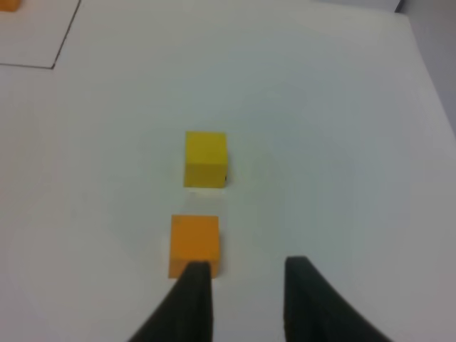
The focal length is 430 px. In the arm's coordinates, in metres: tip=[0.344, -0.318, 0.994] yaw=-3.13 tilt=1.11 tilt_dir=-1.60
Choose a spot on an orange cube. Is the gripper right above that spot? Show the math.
Orange cube: pixel (194, 244)
Where the gripper would land: below the picture
Error right in the picture: about -0.004 m
Error up in the picture: about 0.130 m
Picture right, in the arm's axes = (cos(yaw), sin(yaw)) = (cos(-3.13), sin(-3.13)) = (-1.000, -0.012)
Picture up, in the arm's axes = (-sin(yaw), cos(yaw)) = (0.012, -1.000)
Move = error right * picture right + error up * picture up = -0.004 * (-1.000, -0.012) + 0.130 * (0.012, -1.000) = (0.006, -0.130) m
Goal = tip + move = (0.344, -0.318) + (0.006, -0.130) = (0.350, -0.448) m
Length of the move = sqrt(0.006^2 + (-0.130)^2) = 0.130 m
Lined up (within 0.02 m)? 0.130 >= 0.02, so no
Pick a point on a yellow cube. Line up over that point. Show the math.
Yellow cube: pixel (205, 159)
Where the gripper would land: below the picture
Error right in the picture: about 0.003 m
Error up in the picture: about 0.218 m
Picture right, in the arm's axes = (cos(yaw), sin(yaw)) = (cos(-3.13), sin(-3.13)) = (-1.000, -0.012)
Picture up, in the arm's axes = (-sin(yaw), cos(yaw)) = (0.012, -1.000)
Move = error right * picture right + error up * picture up = 0.003 * (-1.000, -0.012) + 0.218 * (0.012, -1.000) = (0.000, -0.218) m
Goal = tip + move = (0.344, -0.318) + (0.000, -0.218) = (0.344, -0.536) m
Length of the move = sqrt(0.000^2 + (-0.218)^2) = 0.218 m
Lined up already (within 0.02 m)? 0.218 >= 0.02, so no
